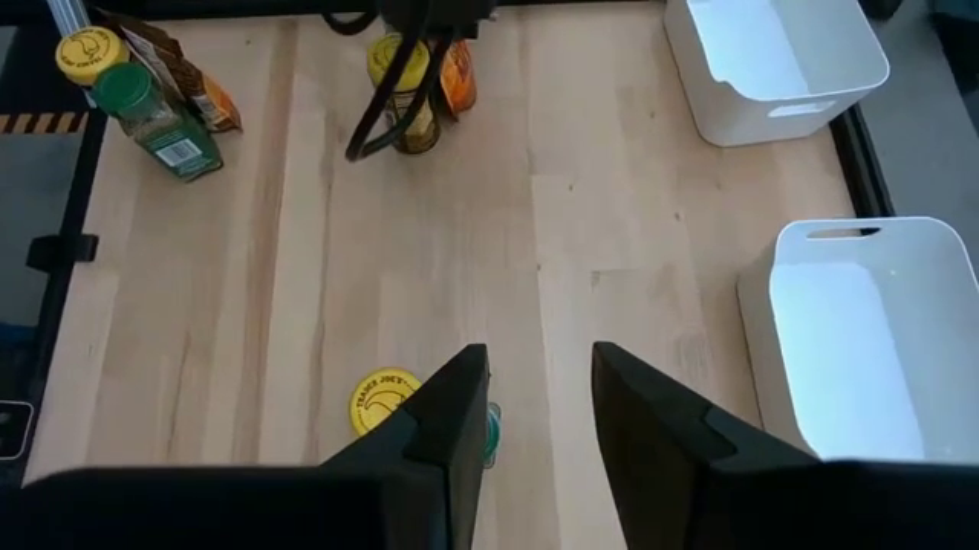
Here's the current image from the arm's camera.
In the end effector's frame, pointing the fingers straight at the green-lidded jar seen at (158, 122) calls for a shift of 0.280 m left and 0.034 m up.
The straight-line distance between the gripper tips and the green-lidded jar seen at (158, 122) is 0.425 m.
